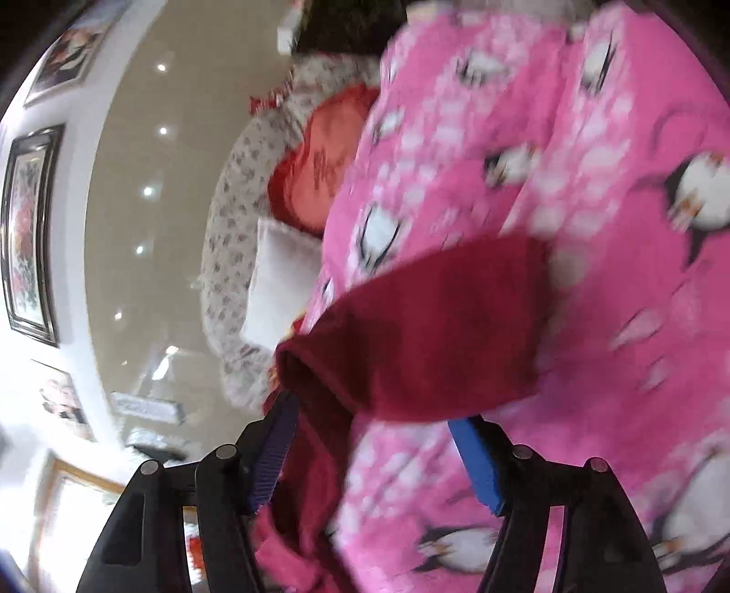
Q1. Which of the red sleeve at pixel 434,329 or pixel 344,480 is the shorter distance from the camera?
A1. The red sleeve at pixel 434,329.

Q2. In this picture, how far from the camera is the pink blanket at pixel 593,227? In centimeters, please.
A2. 8.7 cm.

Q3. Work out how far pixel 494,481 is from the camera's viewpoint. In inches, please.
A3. 2.5 in.

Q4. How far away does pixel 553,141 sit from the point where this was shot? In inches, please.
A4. 4.3 in.

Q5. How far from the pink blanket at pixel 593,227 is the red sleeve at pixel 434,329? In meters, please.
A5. 0.089 m.

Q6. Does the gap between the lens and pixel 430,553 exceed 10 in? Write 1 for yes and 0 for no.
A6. 0

